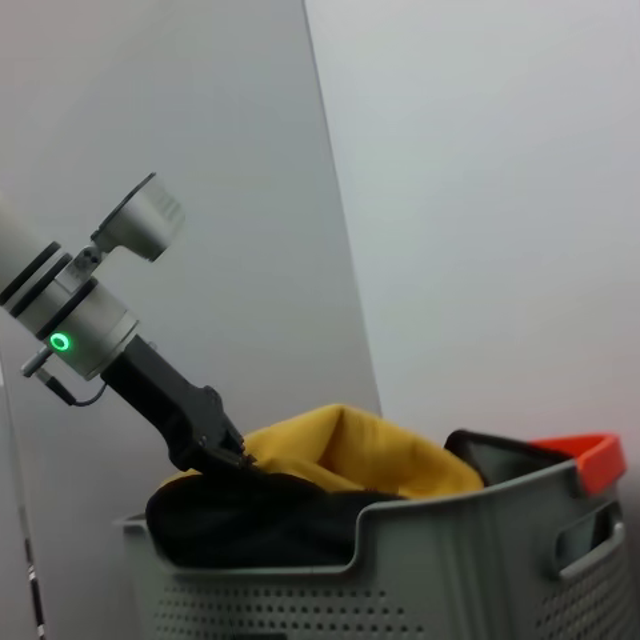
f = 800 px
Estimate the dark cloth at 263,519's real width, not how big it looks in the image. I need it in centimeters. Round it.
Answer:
Looks like 6 centimeters.
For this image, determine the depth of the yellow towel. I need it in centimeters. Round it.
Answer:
About 62 centimeters.
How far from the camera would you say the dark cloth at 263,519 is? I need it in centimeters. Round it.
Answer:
Estimated at 55 centimeters.
